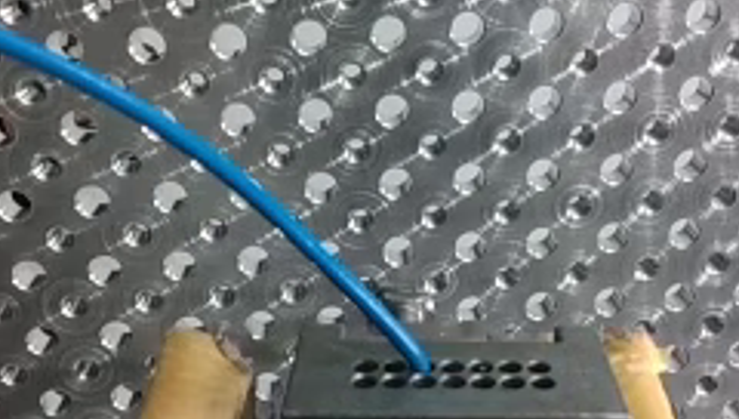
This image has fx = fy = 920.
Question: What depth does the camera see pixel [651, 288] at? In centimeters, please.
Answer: 26.1 cm.

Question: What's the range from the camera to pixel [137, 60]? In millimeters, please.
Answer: The camera is 233 mm from pixel [137, 60].

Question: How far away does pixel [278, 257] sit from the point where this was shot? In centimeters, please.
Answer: Estimated at 25.3 cm.

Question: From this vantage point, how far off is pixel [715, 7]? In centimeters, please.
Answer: Maybe 23.4 cm.

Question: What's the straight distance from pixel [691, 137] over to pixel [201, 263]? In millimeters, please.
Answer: Roughly 136 mm in a straight line.

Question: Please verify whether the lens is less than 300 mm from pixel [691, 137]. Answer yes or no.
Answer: Yes

